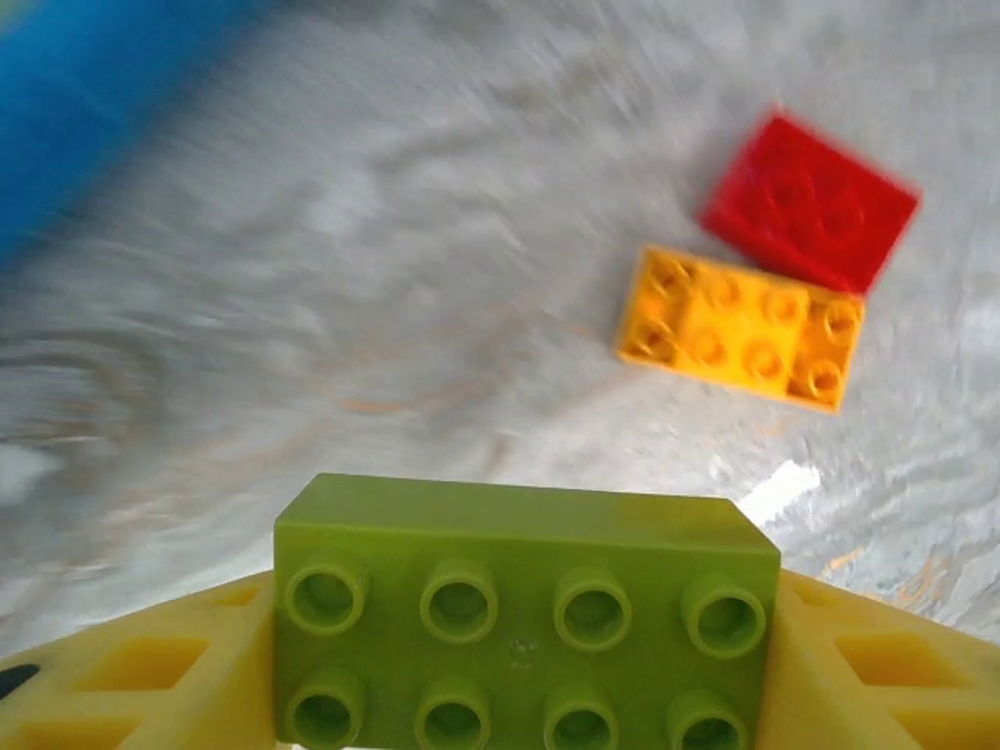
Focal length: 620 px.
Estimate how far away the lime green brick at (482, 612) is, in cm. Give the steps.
Real size ≈ 6.1 cm
Opposite edges: (275, 612), (769, 612)
Size in pixels = 769 − 275 = 494 px
Depth = focal length × real size / size in pixels = 620 × 6.1 / 494 = 7.7 cm
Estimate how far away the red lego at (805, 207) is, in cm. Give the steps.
Real size ≈ 4.8 cm
Opposite edges: (732, 165), (886, 255)
Size in pixels = √((886 − 732)² + (255 − 165)²) = 178 px
Depth = focal length × real size / size in pixels = 620 × 4.8 / 178 = 16.7 cm
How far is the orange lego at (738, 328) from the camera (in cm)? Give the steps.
Real size ≈ 6.3 cm
Opposite edges: (630, 301), (850, 356)
Size in pixels = √((850 − 630)² + (356 − 301)²) = 227 px
Depth = focal length × real size / size in pixels = 620 × 6.3 / 227 = 17.2 cm
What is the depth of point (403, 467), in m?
0.19
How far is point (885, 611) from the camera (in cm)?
7.5
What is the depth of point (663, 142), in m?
0.18
